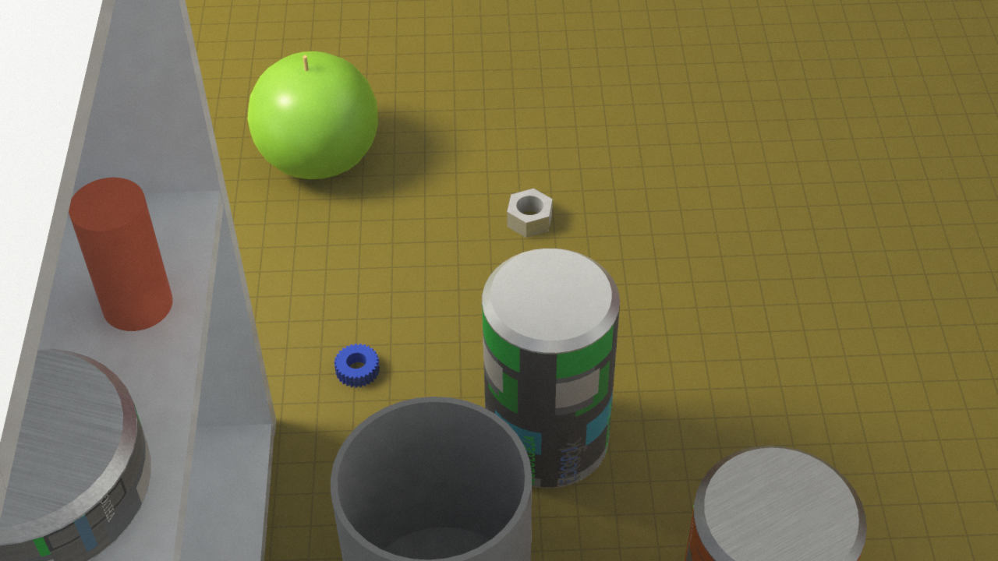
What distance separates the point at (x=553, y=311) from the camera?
67.9 cm
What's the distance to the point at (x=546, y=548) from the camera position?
73.4 cm
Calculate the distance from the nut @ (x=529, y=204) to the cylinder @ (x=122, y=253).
37.3 cm
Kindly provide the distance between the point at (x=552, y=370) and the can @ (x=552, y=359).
0.8 cm
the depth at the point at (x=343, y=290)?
85.1 cm
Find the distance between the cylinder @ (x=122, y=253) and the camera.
55.4 cm
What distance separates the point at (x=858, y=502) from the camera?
62.4 cm
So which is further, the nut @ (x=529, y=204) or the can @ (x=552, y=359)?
the nut
